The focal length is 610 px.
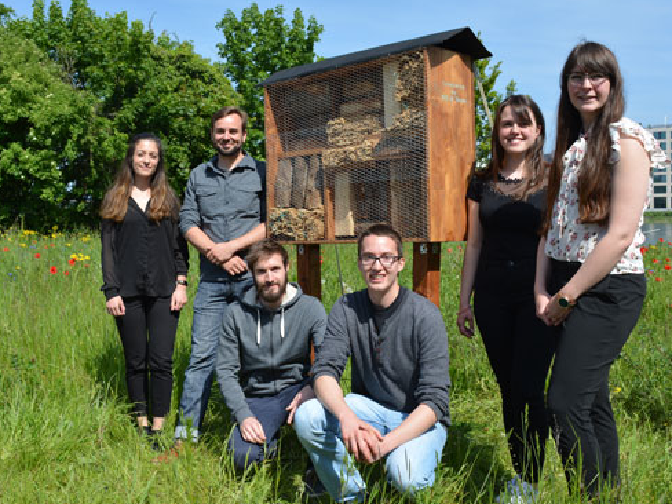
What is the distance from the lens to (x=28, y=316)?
567cm

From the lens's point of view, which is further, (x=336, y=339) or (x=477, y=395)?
(x=477, y=395)

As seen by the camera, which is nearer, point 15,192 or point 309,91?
point 309,91

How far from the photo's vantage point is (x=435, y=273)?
3.72m

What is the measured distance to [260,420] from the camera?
11.9 ft

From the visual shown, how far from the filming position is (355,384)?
343cm

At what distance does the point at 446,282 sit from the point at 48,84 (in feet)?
59.2

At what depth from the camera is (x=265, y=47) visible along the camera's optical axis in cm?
3116

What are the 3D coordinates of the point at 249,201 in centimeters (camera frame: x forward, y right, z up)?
(427, -60, 35)

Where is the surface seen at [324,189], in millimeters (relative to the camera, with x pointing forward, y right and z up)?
(3979, -76, 407)

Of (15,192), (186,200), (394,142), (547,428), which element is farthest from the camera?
(15,192)

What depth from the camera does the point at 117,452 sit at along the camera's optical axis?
148 inches

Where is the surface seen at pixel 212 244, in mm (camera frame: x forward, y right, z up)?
(4075, -821, 51)

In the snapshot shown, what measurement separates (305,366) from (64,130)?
1851 centimetres

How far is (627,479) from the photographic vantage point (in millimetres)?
2530

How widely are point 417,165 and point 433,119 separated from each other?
272 mm

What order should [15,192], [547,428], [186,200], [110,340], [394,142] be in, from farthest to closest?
[15,192], [110,340], [186,200], [394,142], [547,428]

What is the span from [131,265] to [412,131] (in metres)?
2.05

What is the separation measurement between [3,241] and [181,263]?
30.1 feet

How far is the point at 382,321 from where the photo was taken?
10.6ft

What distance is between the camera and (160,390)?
415 centimetres

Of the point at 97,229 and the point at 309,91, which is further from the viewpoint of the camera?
the point at 97,229

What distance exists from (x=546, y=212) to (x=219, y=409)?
9.57 feet
